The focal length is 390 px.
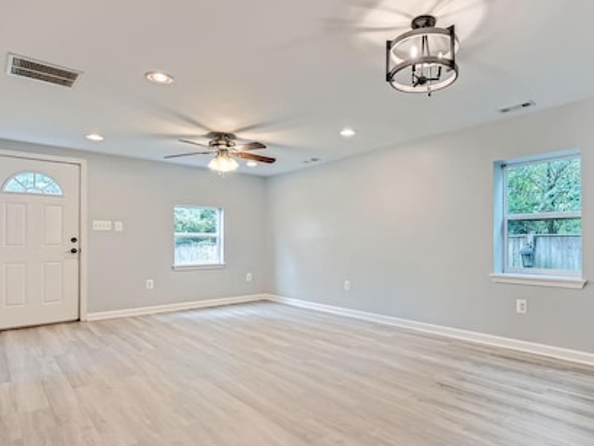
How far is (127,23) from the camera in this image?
7.79ft

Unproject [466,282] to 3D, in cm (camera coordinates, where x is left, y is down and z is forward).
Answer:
(-185, 65, 404)

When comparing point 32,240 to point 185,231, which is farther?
point 185,231

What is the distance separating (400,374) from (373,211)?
8.39 ft

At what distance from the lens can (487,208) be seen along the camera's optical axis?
3894 mm

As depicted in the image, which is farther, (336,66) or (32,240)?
(32,240)

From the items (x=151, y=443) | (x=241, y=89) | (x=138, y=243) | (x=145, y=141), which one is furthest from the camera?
(x=138, y=243)

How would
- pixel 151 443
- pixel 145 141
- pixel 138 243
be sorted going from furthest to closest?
pixel 138 243, pixel 145 141, pixel 151 443

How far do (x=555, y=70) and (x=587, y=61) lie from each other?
20cm

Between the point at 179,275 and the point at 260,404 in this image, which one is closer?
the point at 260,404

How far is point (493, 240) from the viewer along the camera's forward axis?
3834 millimetres

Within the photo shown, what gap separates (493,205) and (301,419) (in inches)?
112

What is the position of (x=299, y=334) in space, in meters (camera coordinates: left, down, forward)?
(-0.06, 1.29, 4.48)

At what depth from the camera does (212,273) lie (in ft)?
21.9

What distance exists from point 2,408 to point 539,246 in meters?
4.52

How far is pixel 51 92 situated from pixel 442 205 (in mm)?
3847

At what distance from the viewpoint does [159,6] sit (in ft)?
7.20

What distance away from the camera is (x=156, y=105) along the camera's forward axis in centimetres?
369

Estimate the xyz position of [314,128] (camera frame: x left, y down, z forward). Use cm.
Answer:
(-21, -101, 426)

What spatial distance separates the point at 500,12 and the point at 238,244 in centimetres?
557

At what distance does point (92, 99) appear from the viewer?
3.61 m

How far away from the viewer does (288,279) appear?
22.1 ft

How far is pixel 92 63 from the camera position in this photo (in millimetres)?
2898
